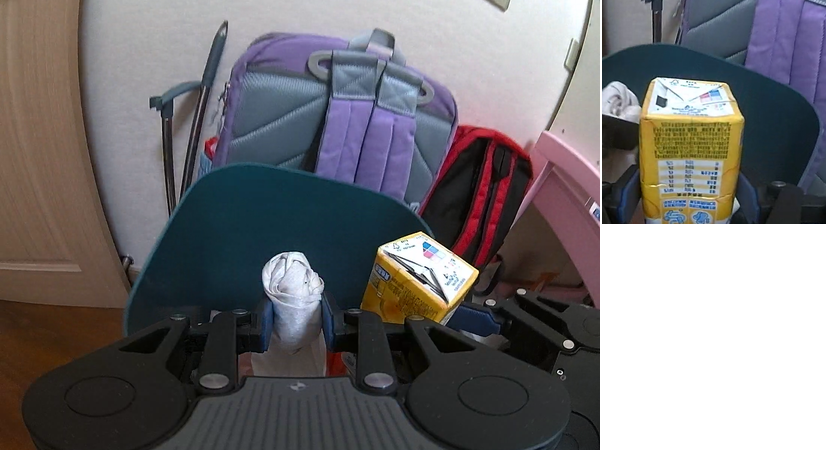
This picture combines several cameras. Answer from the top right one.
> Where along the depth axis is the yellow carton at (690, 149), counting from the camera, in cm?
10.0
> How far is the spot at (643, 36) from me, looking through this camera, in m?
0.663
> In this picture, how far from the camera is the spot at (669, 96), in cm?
10.9
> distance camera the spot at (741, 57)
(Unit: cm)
36.5
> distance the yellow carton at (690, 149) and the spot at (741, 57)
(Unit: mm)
281
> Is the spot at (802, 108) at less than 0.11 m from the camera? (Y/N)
N
